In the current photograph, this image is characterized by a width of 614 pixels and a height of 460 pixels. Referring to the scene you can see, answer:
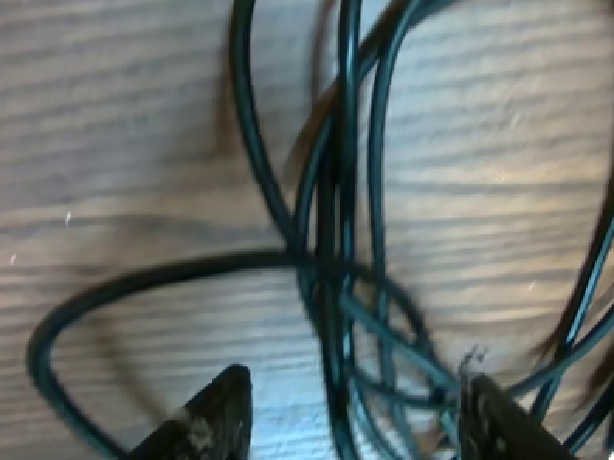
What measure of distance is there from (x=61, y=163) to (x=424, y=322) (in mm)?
119

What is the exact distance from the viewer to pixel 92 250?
6.03 inches

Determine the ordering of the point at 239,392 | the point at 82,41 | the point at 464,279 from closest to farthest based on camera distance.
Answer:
the point at 239,392
the point at 82,41
the point at 464,279

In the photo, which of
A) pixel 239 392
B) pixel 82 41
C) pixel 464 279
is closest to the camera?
pixel 239 392

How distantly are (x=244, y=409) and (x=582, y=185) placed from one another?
130mm

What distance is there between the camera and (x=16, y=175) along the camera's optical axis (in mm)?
147

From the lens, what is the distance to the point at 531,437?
65 mm

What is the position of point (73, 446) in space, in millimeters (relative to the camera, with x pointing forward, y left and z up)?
(167, 72, -68)

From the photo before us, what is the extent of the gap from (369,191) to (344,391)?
6.6 centimetres

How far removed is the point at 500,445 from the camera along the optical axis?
6.8 cm

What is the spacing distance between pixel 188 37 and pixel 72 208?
0.058 m

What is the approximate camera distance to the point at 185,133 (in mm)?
147

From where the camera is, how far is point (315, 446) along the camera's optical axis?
17.2 cm

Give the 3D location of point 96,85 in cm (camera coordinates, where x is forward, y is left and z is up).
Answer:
(14.3, 5.7, 3.9)

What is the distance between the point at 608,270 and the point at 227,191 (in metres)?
0.131

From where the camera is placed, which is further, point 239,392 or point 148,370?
point 148,370

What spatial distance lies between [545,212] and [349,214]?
66 millimetres

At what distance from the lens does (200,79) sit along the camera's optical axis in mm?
144

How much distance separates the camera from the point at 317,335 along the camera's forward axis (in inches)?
6.42

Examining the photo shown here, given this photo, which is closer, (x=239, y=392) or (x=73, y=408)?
(x=239, y=392)

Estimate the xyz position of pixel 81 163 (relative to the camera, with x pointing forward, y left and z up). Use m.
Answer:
(0.148, 0.062, 0.019)

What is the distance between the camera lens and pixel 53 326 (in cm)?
15.7
